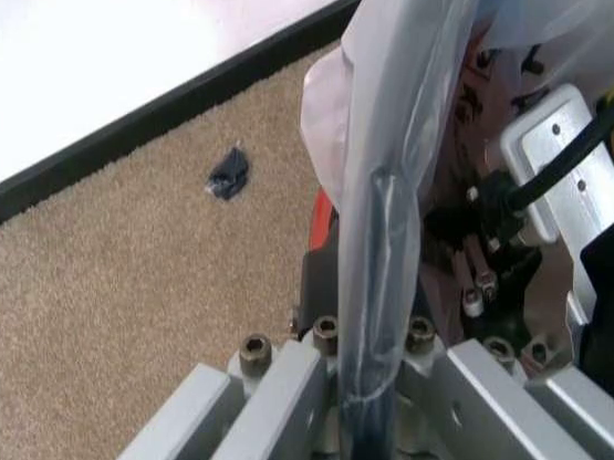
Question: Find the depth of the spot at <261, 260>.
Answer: 473 millimetres

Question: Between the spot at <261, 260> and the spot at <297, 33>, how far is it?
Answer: 237 millimetres

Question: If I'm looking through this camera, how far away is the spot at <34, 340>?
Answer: 465 millimetres

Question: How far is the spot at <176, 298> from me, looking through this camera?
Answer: 468 millimetres

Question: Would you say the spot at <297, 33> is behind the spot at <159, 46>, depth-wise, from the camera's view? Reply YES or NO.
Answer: YES

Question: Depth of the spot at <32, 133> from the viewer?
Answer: 435 millimetres

